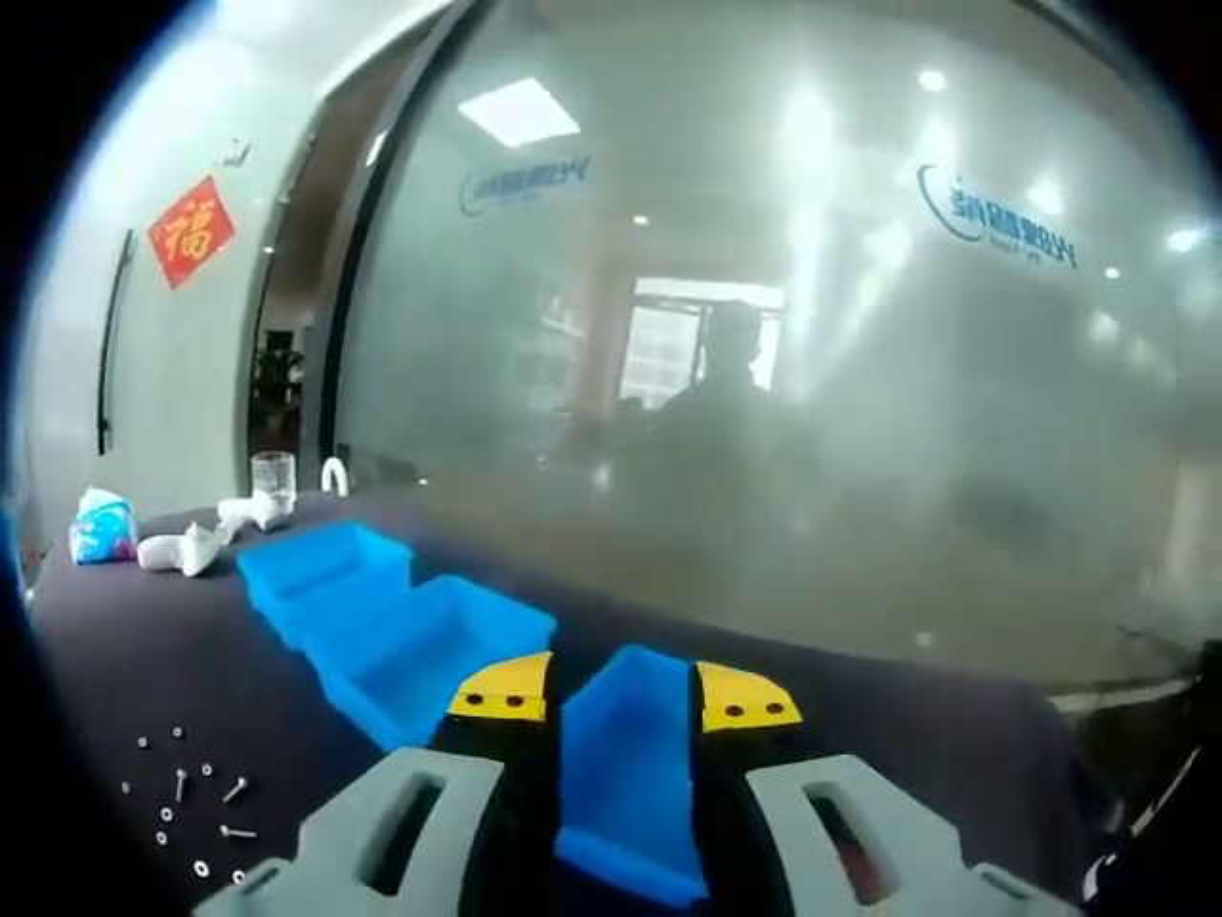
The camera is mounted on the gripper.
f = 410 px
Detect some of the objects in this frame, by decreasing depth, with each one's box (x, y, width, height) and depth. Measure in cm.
- blue plastic bin: [237, 523, 175, 127], 30.2 cm
- blue plastic bin: [306, 575, 250, 176], 24.3 cm

